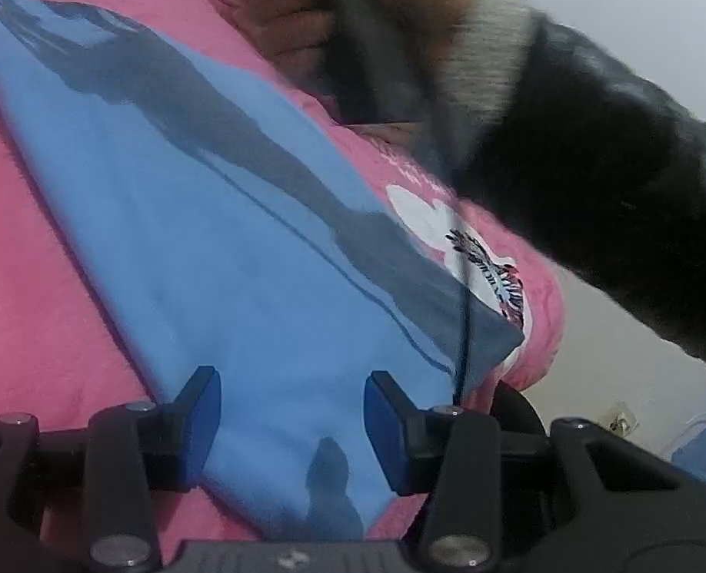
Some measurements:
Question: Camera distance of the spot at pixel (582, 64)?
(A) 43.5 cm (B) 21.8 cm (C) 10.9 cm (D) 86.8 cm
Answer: B

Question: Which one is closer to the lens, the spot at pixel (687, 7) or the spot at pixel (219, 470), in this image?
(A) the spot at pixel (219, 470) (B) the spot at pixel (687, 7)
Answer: A

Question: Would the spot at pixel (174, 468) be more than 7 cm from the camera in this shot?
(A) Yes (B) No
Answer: A

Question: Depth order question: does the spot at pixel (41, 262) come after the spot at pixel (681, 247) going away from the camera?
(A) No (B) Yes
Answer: A

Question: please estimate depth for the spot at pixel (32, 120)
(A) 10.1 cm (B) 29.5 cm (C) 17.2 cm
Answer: C

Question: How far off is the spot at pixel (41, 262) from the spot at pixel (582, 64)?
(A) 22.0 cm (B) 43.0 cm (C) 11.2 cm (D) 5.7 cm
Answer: A

